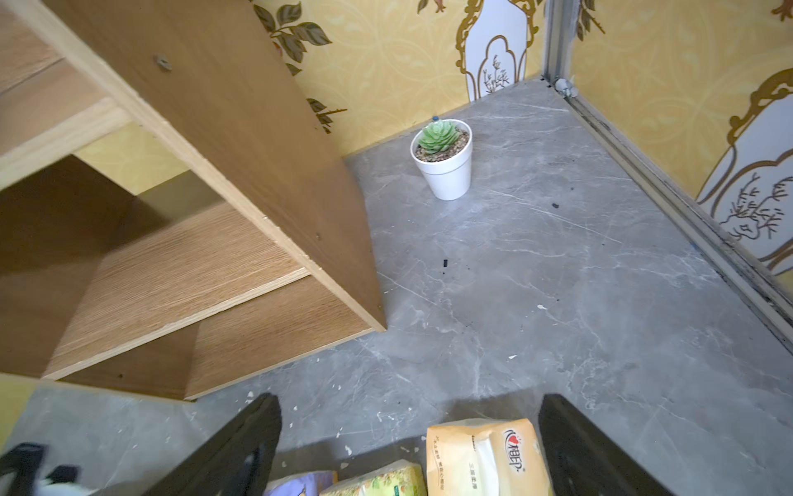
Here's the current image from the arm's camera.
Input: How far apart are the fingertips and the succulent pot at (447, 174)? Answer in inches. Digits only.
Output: 14.0
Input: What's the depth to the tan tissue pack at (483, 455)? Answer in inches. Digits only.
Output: 9.2
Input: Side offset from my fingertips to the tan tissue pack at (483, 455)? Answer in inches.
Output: 2.5 to the right
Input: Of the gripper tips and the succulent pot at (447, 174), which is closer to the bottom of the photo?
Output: the gripper tips
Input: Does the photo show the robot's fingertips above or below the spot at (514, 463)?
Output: above
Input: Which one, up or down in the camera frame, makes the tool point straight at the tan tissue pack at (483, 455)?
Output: down
